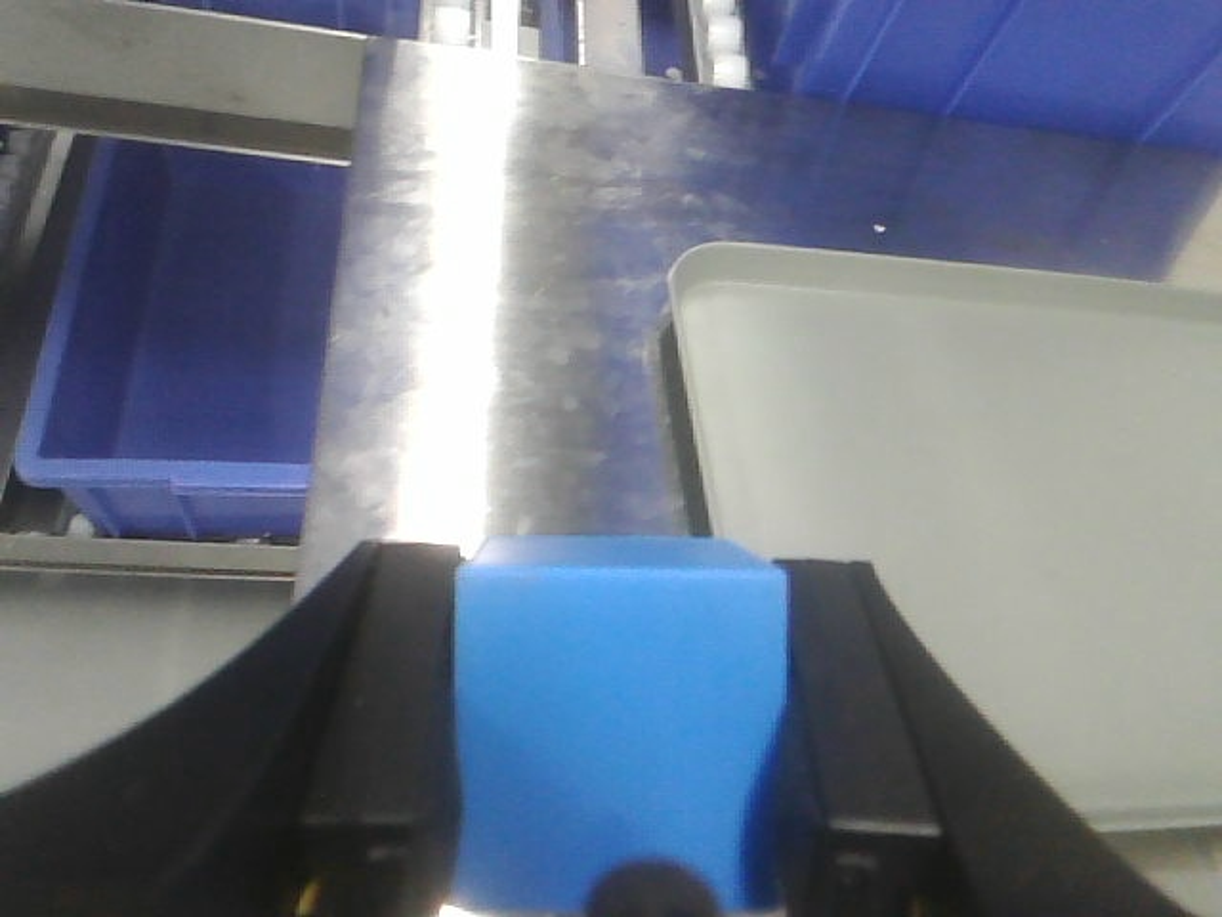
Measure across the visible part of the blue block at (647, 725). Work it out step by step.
True size ~ 3.1 cm
Edges: (457, 725), (779, 725)
Apparent size = 779 - 457 = 322 px
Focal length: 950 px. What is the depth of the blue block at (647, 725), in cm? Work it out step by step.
Distance from the camera = focal length * true size / apparent size = 950 * 3.1 / 322 = 9.1 cm
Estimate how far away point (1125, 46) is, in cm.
53.3
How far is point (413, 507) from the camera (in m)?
0.322
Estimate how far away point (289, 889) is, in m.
0.075
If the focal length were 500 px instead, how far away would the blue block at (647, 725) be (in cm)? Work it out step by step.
Distance from the camera = focal length * true size / apparent size = 500 * 3.1 / 322 = 4.8 cm
